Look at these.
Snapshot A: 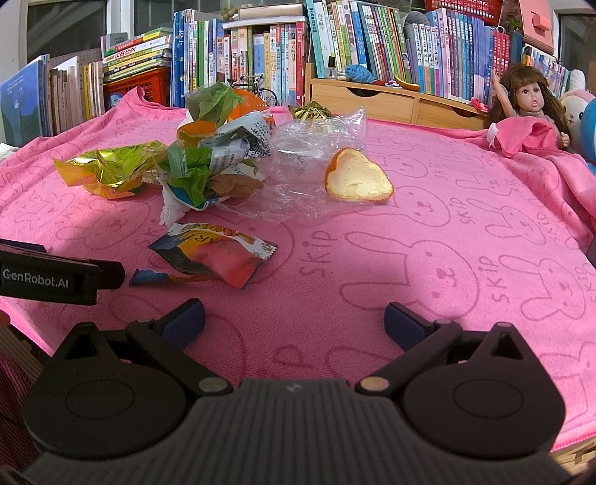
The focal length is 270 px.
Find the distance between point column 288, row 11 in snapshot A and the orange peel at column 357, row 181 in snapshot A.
roughly 567 millimetres
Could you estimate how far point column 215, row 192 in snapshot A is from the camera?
Estimated at 203 millimetres.
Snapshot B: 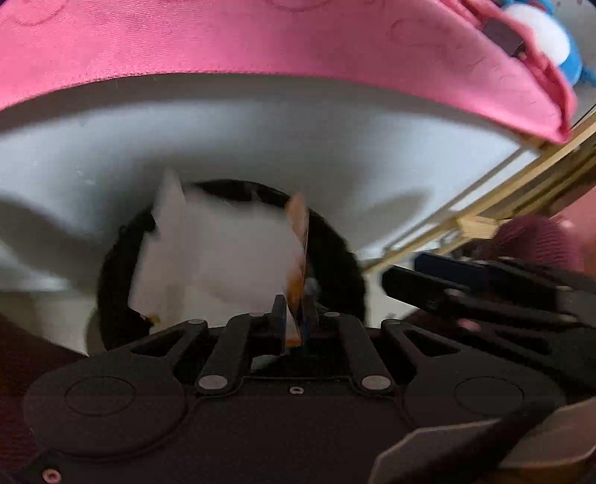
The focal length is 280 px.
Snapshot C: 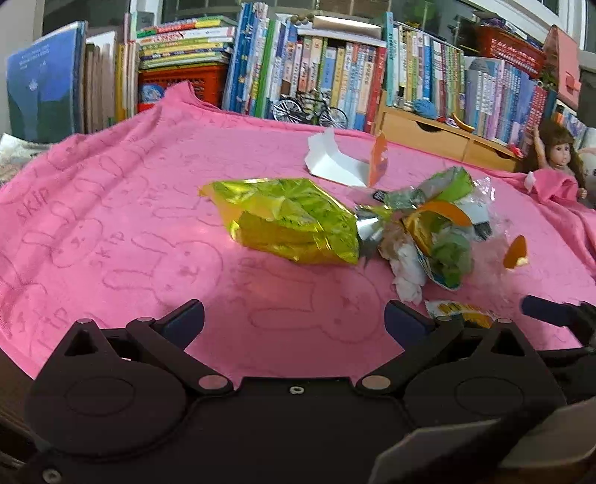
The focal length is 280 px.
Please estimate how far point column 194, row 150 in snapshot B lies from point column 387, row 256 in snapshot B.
Approximately 612 millimetres.
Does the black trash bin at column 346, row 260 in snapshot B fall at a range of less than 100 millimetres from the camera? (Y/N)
N
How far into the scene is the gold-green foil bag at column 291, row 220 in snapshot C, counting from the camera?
Roughly 200 millimetres.
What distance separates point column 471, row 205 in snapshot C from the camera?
Maybe 220 millimetres.
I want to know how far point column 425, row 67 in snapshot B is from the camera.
About 167 millimetres.
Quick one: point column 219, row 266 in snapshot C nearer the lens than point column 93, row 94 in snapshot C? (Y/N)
Y
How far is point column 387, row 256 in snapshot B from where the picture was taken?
Maybe 740 millimetres.
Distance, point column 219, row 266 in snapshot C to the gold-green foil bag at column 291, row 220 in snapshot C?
Around 77 millimetres, point to point.
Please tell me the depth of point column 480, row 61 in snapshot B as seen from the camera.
163 millimetres from the camera.
